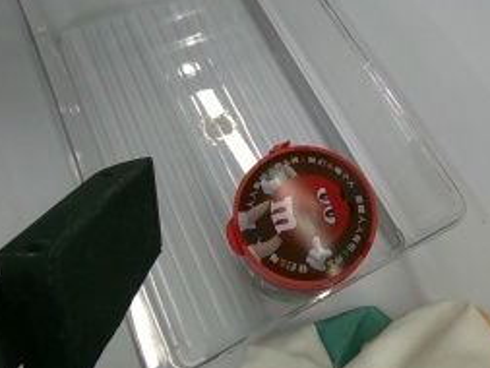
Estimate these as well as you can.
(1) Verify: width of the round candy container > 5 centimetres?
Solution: Yes
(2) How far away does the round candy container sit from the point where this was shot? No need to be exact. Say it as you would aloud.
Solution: Eighteen centimetres
